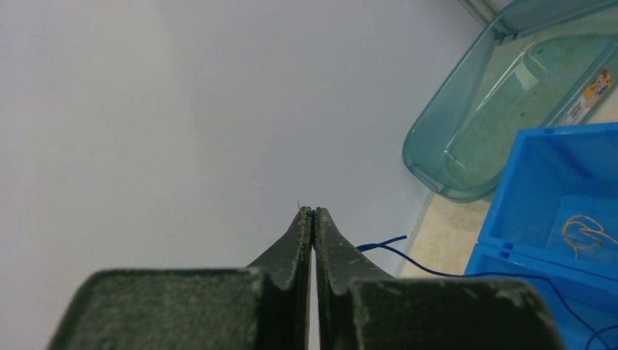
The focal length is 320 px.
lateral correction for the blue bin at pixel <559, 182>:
right
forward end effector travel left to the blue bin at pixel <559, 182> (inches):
6.8
